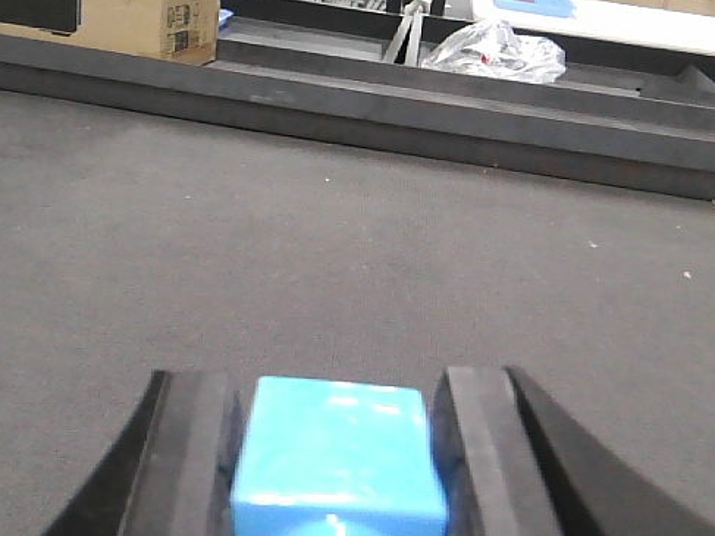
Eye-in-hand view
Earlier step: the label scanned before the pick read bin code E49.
**Question:** What's the distance between the light blue block @ (332,461) and the belt @ (307,235)? (Unit: metres)
**Answer:** 0.631

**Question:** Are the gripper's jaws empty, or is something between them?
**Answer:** A bright light-blue block-like object is between the jaws.

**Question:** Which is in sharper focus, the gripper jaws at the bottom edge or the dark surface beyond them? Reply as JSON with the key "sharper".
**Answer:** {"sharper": "dark surface"}

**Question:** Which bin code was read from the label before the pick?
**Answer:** Bin code E49

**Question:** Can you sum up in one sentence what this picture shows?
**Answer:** A gripper's two dark jaws, with a bright cyan block-like object between them, are seen over a flat dark grey surface, with a cardboard box and crumpled clear plastic beyond its raised dark edge.

